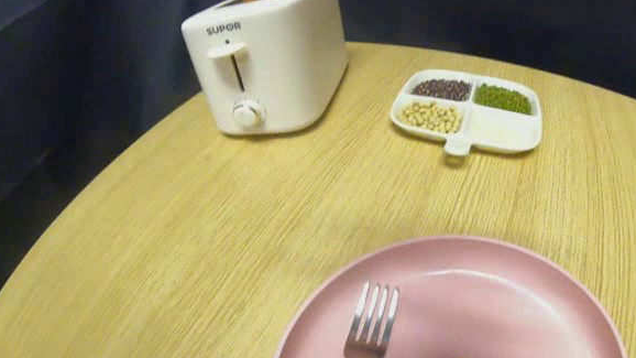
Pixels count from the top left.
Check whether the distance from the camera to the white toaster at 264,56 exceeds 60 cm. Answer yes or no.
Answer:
No
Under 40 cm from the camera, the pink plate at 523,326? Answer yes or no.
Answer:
Yes
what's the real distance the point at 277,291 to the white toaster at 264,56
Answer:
~23.5 cm
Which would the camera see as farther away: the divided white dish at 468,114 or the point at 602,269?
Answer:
The farther one is the divided white dish at 468,114.
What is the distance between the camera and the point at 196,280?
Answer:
The camera is 26.1 cm from the point at 196,280.
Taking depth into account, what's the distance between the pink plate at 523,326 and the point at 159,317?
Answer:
Roughly 25.9 cm in a straight line.
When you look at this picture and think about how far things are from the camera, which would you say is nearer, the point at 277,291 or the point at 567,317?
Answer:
That's the point at 567,317.
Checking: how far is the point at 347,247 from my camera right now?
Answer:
About 26.3 cm.
